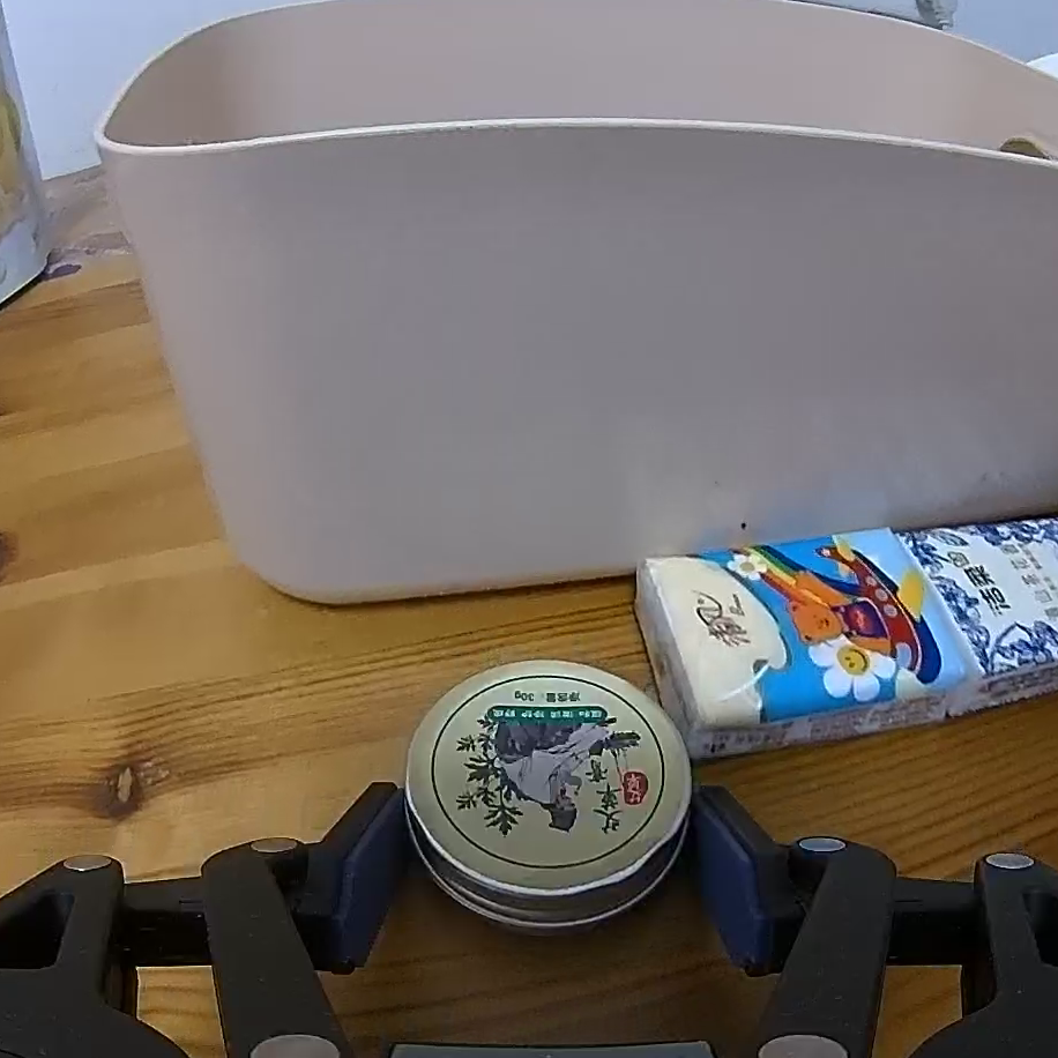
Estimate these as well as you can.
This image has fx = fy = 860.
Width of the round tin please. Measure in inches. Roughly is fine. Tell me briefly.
I'd put it at 2 inches.
